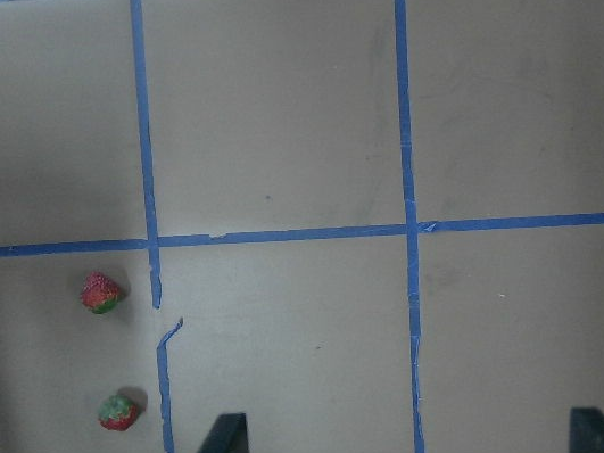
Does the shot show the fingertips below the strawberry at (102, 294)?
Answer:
Yes
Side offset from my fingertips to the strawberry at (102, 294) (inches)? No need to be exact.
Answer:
Left by 10 inches
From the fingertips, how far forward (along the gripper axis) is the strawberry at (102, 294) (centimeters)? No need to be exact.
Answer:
About 33 centimeters
